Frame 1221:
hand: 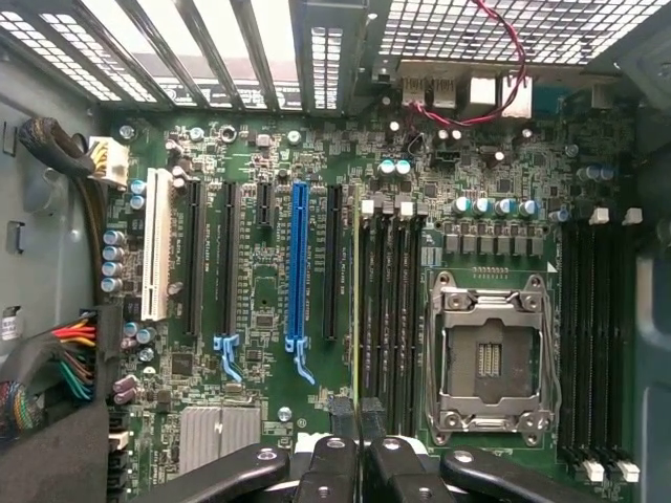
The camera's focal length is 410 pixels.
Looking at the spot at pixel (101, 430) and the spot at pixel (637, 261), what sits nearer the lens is the spot at pixel (101, 430).
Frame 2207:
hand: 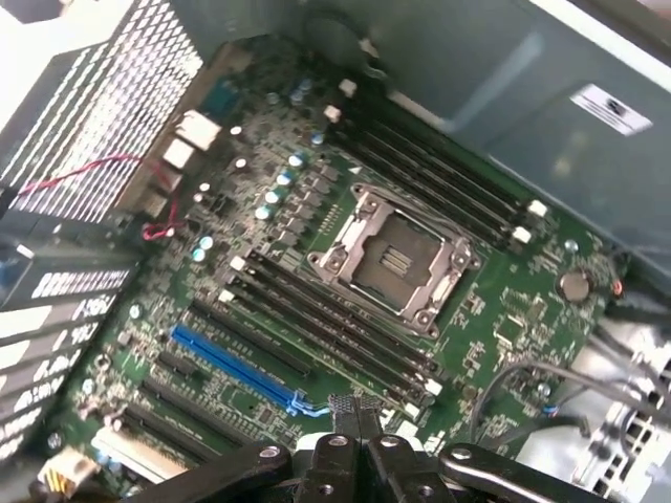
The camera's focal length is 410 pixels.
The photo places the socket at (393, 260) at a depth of 28.3 centimeters.
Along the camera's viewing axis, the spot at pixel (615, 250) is 28.4 centimeters out.
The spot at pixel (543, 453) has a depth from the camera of 30.0 centimeters.
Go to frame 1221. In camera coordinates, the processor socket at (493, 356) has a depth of 25.0 centimeters.
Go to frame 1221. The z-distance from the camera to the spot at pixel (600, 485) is 25.1 centimeters.
